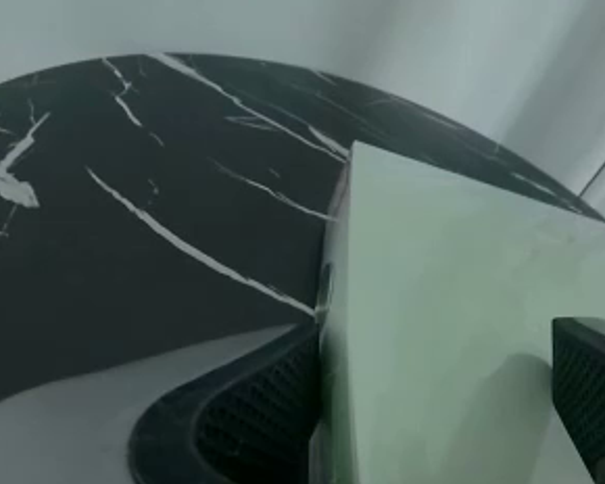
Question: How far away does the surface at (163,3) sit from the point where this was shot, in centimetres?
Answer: 28.0 cm

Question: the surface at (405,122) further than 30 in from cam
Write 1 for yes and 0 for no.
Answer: 0

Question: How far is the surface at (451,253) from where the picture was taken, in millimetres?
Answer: 103 mm

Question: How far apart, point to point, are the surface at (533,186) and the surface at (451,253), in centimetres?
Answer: 34.1 cm

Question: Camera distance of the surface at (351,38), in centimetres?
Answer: 38.1 cm

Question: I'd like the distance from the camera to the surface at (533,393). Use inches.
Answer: 3.1 in

